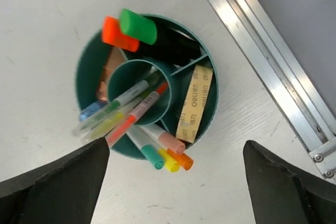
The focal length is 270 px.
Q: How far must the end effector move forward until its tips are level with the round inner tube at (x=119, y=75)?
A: ~11.3 cm
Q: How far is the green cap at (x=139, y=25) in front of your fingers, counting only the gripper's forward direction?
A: ~13.7 cm
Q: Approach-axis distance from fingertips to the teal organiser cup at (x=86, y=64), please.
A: ~14.0 cm
